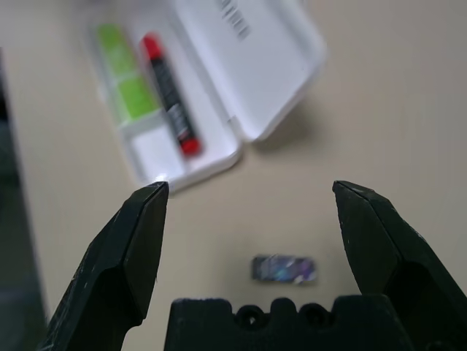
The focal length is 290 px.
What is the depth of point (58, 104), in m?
0.250
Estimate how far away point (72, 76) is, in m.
0.261
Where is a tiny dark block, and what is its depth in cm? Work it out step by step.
Location: (285, 268)
Opposite edges: (251, 266), (317, 272)
Size in pixels = √((317 - 251)² + (272 - 266)²) = 66 px
Actual size ≈ 4.7 cm
Depth = focal length × actual size / size in pixels = 290 × 4.7 / 66 = 20.7 cm
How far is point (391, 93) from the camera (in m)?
0.256
